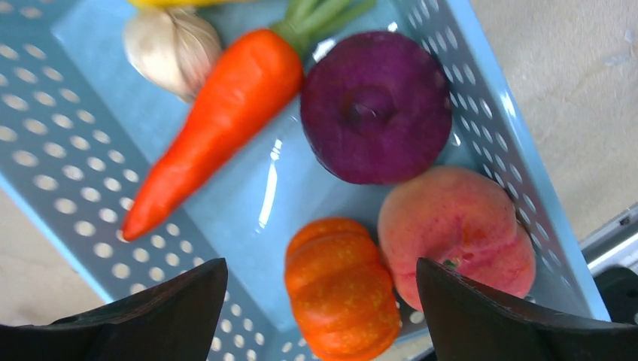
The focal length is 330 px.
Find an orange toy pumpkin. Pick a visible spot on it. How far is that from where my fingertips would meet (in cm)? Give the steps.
Where the fingertips would meet: at (319, 265), depth ~ 14.6 cm
Orange toy pumpkin: at (338, 277), depth ~ 16.0 cm
Ahead = object depth - fingertip depth = 16.0 - 14.6 = 1.4 cm
Right of the fingertips ~ 0.9 cm
Down from the fingertips ~ 1.0 cm
Distance = sqrt(ahead**2 + right**2 + down**2) = sqrt(1.4**2 + 0.9**2 + 1.0**2) = 1.9 cm
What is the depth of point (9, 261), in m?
0.292
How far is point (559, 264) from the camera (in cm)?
13.5
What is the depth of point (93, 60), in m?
0.212
